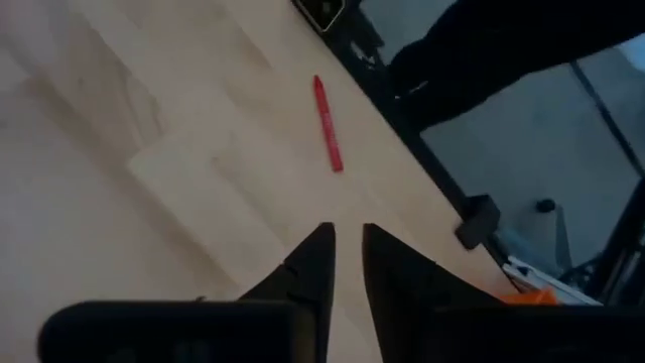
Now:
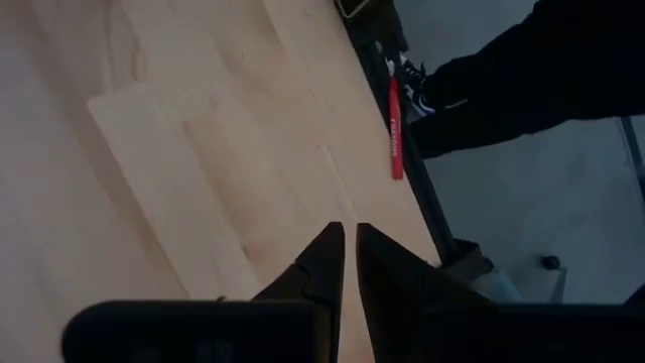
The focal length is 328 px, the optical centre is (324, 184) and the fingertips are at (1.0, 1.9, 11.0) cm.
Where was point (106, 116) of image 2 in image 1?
[146, 170]
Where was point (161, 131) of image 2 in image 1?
[195, 170]
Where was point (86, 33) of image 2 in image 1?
[109, 104]
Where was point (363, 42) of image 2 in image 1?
[341, 48]
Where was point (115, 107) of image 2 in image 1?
[151, 160]
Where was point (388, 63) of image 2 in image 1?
[369, 59]
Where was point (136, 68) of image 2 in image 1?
[159, 123]
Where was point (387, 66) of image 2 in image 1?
[369, 62]
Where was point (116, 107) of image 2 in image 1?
[152, 160]
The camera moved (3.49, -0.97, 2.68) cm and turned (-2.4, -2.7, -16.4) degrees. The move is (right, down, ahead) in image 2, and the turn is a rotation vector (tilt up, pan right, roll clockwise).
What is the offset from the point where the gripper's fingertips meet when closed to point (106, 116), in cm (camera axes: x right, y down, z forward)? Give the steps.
Match in image 1: (146, 170)
Lens distortion: small
With the camera's turn undone = (146, 170) rotated by (2.4, 2.7, 16.4) degrees = (177, 110)
Disparity in x = 177 - 106 = 71 px
Pixels from centre = 177 - 324 = -147 px
Depth = (focal length * move right - pixels from centre * move ahead) / disparity = (328 * 3.49 - (-147) * 2.68) / 71 = (1144.72 - (-393.96)) / 71 = 1538.68 / 71 = 21.7 cm
Right of the camera ≈ -14.6 cm
Down from the camera ≈ -4.5 cm
Offset = (right, down, depth) - fingertips = (-14.6, -4.5, 21.7) - (1.0, 1.9, 11.0) = (-15.6, -6.4, 10.7) cm
Would the fingertips close on that exact spot? no
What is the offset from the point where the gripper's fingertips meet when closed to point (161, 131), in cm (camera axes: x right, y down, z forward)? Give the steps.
Match in image 1: (195, 170)
Lens distortion: small
With the camera's turn undone = (195, 170) rotated by (2.4, 2.7, 16.4) degrees = (223, 123)
Disparity in x = 223 - 161 = 62 px
Pixels from centre = 223 - 324 = -101 px
Depth = (focal length * move right - pixels from centre * move ahead) / disparity = (328 * 3.49 - (-101) * 2.68) / 62 = (1144.72 - (-270.68)) / 62 = 1415.4 / 62 = 22.8 cm
Right of the camera = (x - centre x) * depth / focal length = (161 - 324) * 22.8 / 328 = -11.3 cm
Down from the camera = (y - centre y) * depth / focal length = (131 - 184) * 22.8 / 328 = -3.7 cm
Offset = (right, down, depth) - fingertips = (-11.3, -3.7, 22.8) - (1.0, 1.9, 11.0) = (-12.3, -5.6, 11.8) cm
Would the fingertips close on that exact spot? no
